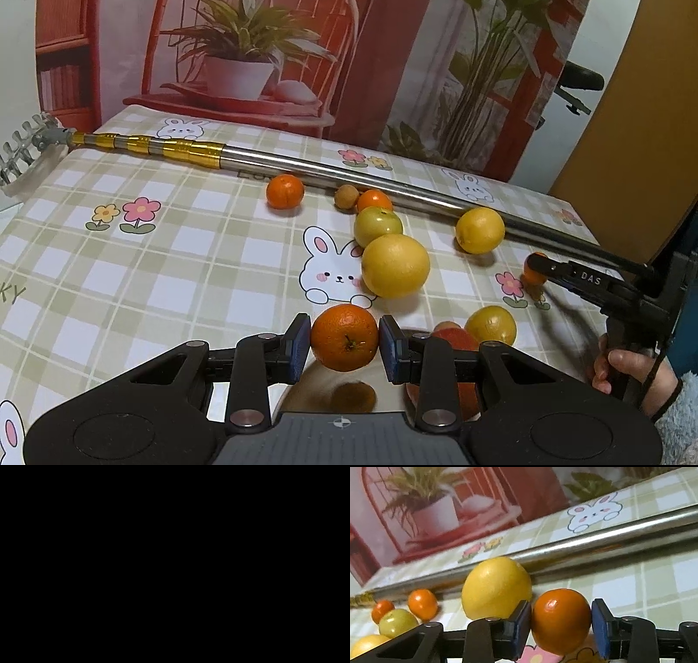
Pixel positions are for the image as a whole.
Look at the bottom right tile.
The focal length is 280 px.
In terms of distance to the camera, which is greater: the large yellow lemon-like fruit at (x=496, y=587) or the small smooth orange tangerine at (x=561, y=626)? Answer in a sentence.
The large yellow lemon-like fruit is the more distant one.

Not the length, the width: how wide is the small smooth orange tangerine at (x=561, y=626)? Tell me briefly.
Just about 2.9 cm.

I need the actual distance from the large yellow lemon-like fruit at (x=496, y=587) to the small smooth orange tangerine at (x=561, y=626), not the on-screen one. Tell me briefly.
Somewhere around 9.7 cm.

